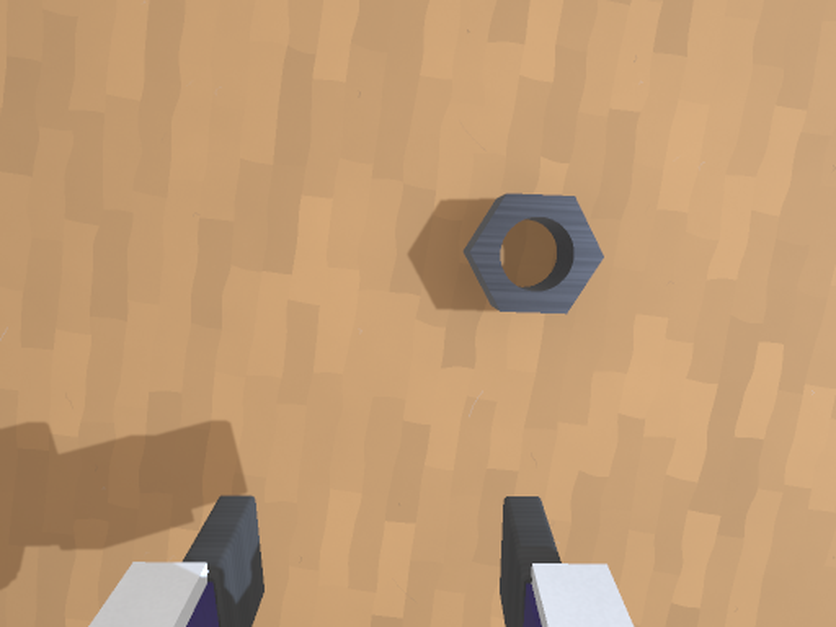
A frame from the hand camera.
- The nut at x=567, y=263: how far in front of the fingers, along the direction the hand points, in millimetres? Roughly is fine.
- 82 mm.
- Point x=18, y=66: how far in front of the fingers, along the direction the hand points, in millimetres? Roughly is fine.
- 100 mm.
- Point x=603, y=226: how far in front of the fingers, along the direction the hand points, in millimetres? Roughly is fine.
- 99 mm.
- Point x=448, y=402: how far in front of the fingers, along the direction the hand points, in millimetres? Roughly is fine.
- 86 mm.
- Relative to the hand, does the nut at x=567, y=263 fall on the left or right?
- Right.
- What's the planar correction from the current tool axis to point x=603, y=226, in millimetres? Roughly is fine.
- Right 74 mm / up 58 mm.
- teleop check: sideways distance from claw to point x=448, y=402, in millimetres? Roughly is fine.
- Right 19 mm.
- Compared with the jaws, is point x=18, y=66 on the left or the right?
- Left.
